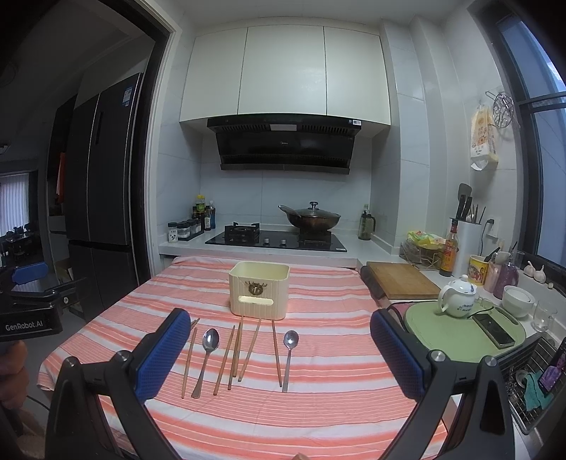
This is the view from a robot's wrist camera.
the striped cloth seen at (319, 417) depth (from camera): 25.4 centimeters.
nearest to cam (pixel (147, 279)|pixel (365, 352)): Pixel (365, 352).
depth of pixel (149, 166): 90.9 centimeters.
pixel (282, 226) camera distance: 156.6 centimeters.
distance between the striped cloth seen at (319, 417) and pixel (147, 279): 109.9 centimeters.
pixel (365, 352)–pixel (397, 239) distance: 77.4 centimeters.
pixel (226, 241) z distance from camera: 116.6 centimeters.
